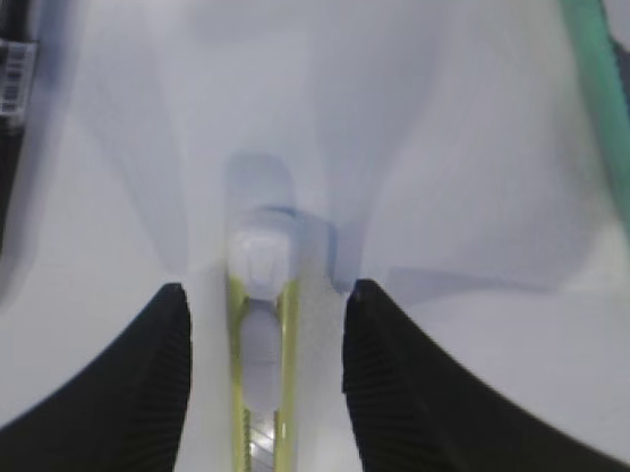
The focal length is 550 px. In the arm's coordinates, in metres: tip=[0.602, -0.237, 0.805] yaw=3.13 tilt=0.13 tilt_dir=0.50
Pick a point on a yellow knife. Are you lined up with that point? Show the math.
Yellow knife: pixel (264, 368)
Where the gripper would land: (264, 297)
Offset right in the image ≈ 0.000 m
Offset up in the image ≈ -0.015 m
Image right, in the arm's axes = (cos(yaw), sin(yaw)) = (cos(3.13), sin(3.13)) = (-1.000, 0.012)
Image up, in the arm's axes = (-sin(yaw), cos(yaw)) = (-0.012, -1.000)
Move = offset right × image right + offset up × image up = 0.000 × (-1.000, 0.012) + (-0.015) × (-0.012, -1.000) = (0.000, 0.015) m
Goal = tip + move = (0.602, -0.237) + (0.000, 0.015) = (0.602, -0.222) m
Length of the move = √(0.000² + 0.015²) = 0.015 m
Lined up (within 0.02 m)? 0.015 < 0.02, so yes
